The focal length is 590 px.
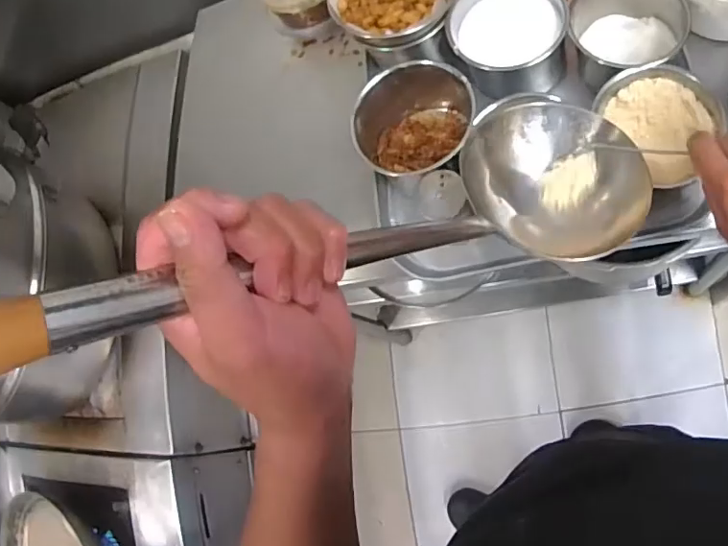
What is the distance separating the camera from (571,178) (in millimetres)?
442

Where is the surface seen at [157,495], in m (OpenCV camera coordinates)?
(-0.324, 0.322, 0.799)

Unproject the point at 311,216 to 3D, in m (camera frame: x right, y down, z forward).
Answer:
(-0.024, -0.025, 0.268)

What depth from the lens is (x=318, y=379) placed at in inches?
9.90

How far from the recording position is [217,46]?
2.543 feet

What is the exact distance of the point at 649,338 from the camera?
1276 millimetres

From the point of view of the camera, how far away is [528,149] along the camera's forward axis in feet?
1.394

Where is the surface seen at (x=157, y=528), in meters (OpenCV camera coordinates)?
(-0.331, 0.374, 0.792)

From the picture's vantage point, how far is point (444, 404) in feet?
4.672

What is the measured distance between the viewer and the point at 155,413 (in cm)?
82.0

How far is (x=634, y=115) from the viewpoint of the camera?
0.492 m

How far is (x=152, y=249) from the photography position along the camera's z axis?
0.229 metres
